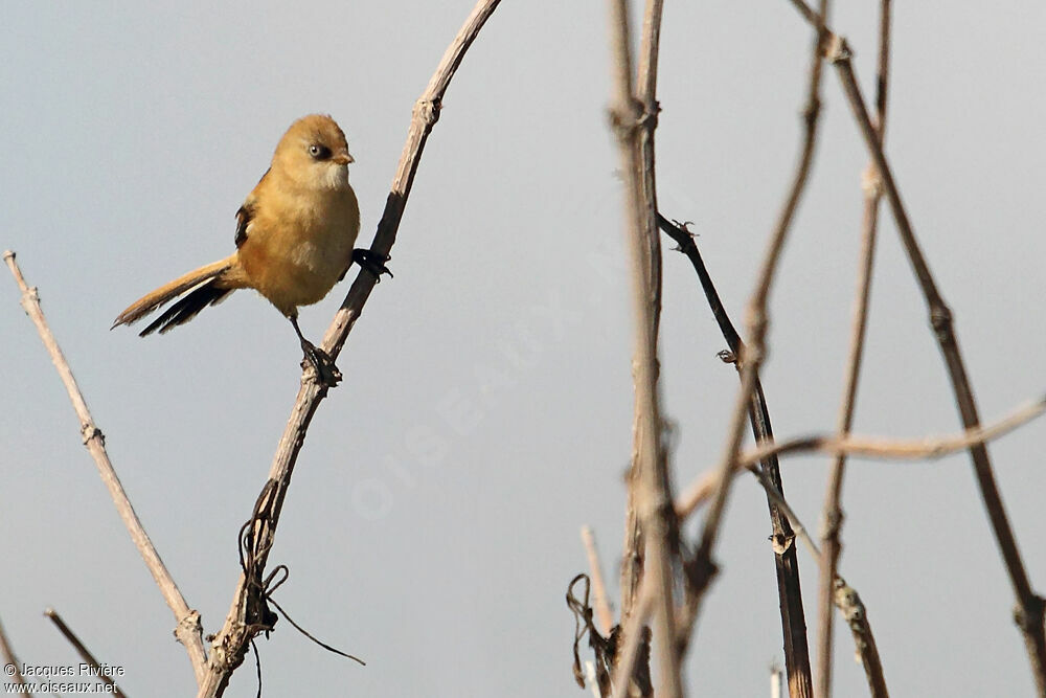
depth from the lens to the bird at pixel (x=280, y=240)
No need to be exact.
about 0.66m
